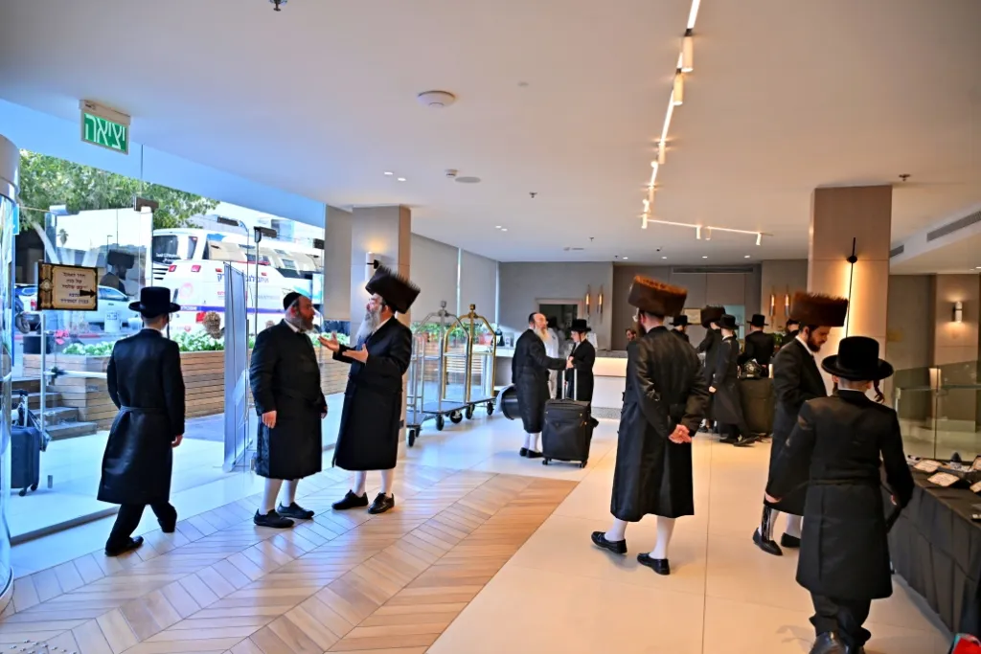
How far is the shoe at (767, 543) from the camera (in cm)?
477.0
